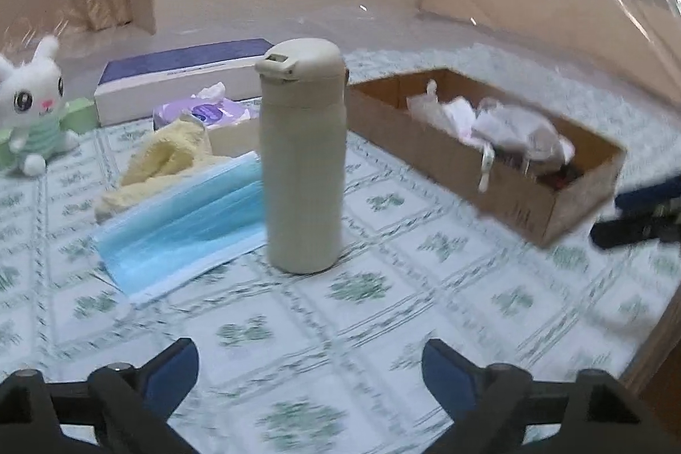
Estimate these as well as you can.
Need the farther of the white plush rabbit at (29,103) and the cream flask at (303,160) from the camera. white plush rabbit
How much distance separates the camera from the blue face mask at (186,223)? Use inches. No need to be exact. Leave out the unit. 15
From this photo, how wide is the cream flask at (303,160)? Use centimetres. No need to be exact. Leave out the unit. 6
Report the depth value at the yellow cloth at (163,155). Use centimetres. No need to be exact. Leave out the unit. 42
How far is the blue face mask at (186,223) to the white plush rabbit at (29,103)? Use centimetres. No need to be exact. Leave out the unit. 32
